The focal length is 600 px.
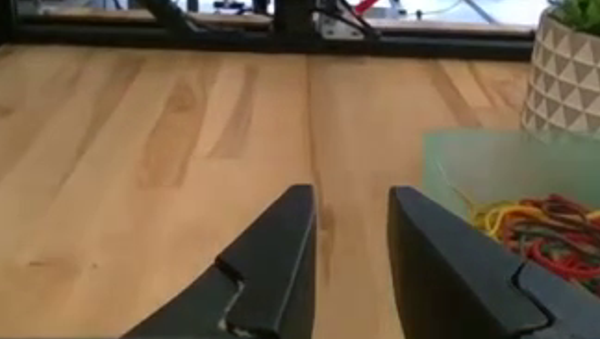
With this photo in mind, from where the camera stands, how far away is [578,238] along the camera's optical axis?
1.151 ft

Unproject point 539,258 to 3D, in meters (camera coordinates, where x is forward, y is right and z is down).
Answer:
(0.338, 0.133, 0.049)

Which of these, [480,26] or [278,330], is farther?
[480,26]

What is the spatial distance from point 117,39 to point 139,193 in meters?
0.367

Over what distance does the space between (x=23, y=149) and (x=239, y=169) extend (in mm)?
179

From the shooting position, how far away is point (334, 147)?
1.709 ft

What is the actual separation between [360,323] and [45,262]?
0.625ft

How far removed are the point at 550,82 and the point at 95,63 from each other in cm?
48.3

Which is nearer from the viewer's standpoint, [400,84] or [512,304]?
[512,304]

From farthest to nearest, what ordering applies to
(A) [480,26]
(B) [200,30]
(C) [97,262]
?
(A) [480,26], (B) [200,30], (C) [97,262]

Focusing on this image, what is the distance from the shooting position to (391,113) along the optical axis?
0.587 m

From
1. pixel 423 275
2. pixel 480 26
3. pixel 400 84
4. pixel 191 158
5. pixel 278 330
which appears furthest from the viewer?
pixel 480 26

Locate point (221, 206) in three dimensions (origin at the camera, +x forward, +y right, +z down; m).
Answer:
(0.431, -0.055, 0.025)

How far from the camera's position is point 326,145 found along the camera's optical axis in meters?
0.524

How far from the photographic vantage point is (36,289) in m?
0.348

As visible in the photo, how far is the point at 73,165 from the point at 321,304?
24.0cm

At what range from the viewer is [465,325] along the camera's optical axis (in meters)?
0.072

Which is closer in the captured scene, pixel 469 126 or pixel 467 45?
pixel 469 126

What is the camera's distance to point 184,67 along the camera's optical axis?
68.6cm

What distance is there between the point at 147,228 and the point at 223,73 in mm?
304

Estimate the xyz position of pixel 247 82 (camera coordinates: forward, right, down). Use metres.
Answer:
(0.650, -0.057, -0.095)

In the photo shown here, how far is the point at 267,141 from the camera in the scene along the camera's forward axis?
1.717 feet

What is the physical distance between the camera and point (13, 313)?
1.088ft
